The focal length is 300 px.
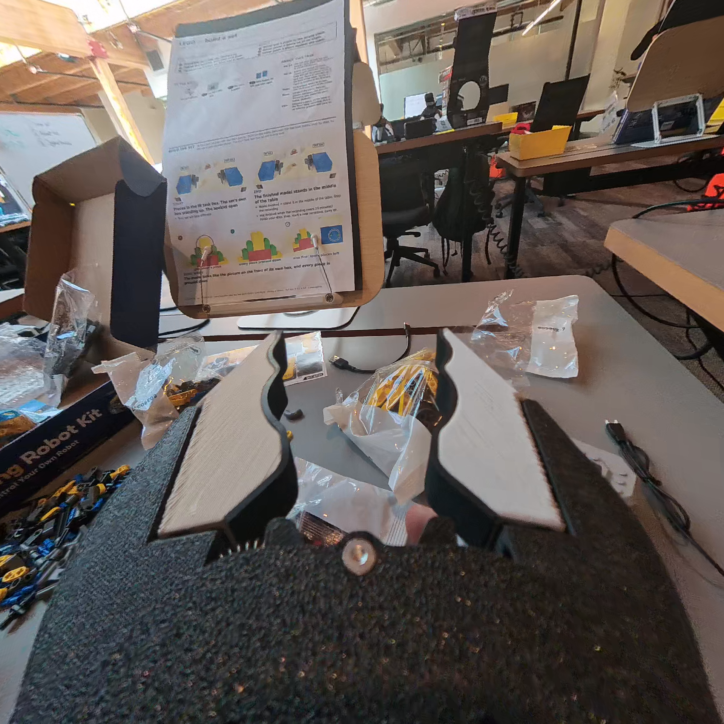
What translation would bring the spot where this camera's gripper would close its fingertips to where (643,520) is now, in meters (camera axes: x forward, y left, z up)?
(0.058, -0.196, -0.124)

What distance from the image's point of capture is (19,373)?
48.1cm

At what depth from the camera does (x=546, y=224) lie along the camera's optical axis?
2782mm

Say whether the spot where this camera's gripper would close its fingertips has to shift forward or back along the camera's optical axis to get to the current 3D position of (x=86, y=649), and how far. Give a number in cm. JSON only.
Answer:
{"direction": "back", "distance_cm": 10.8}

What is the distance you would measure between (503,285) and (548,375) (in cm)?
25.5

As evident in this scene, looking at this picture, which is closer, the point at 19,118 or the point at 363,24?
the point at 19,118

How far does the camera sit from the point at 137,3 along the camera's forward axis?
14.771ft

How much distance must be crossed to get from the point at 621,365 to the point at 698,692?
0.38 m

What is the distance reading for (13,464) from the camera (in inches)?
11.74

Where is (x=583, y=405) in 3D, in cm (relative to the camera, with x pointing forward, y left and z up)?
(29.7, -21.7, -4.2)

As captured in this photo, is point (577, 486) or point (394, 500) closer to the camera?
point (577, 486)

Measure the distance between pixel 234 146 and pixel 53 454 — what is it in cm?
44.6

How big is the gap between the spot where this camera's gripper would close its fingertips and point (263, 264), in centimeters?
35.3

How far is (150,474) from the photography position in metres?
0.07

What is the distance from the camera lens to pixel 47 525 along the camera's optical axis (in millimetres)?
275

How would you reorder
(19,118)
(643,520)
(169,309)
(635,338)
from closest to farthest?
(643,520) → (635,338) → (169,309) → (19,118)

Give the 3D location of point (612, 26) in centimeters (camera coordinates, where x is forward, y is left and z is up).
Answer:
(467.1, -384.8, 515.8)

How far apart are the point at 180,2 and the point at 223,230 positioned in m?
7.04

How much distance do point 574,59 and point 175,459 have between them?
7445 mm

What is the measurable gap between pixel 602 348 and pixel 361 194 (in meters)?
0.36

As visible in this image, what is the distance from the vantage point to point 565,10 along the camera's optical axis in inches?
169.40

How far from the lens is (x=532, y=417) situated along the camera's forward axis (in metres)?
0.09

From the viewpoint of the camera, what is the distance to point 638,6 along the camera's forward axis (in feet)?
14.73

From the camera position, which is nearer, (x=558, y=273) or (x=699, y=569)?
(x=699, y=569)

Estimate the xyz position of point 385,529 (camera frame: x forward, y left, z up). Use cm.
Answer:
(22.3, -1.8, -12.3)

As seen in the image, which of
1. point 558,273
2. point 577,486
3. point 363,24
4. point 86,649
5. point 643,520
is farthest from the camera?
point 363,24

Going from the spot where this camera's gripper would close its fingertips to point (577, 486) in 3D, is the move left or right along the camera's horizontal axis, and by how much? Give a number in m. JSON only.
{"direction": "right", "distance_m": 0.048}
